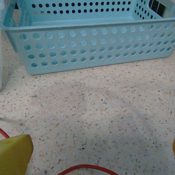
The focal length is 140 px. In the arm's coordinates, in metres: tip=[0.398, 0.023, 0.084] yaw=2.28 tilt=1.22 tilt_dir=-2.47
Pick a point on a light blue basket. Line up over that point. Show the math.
Light blue basket: at (100, 47)
Spot straight below the gripper: (96, 170)
Offset right in the image ≈ 0.000 m
Offset up in the image ≈ 0.155 m
Image right, in the arm's axes = (cos(yaw), sin(yaw)) = (cos(2.28), sin(2.28)) = (-0.651, 0.759)
Image up, in the arm's axes = (-sin(yaw), cos(yaw)) = (-0.759, -0.651)
Move = offset right · image right + offset up · image up = 0.000 · (-0.651, 0.759) + 0.155 · (-0.759, -0.651) = (-0.118, -0.101) m
New position = tip + move = (0.398, 0.023) + (-0.118, -0.101) = (0.280, -0.078) m
Distance to move = √((-0.118)² + (-0.101)²) = 0.155 m
Lined up to begin with (within 0.02 m)? 0.155 ≥ 0.02, so no
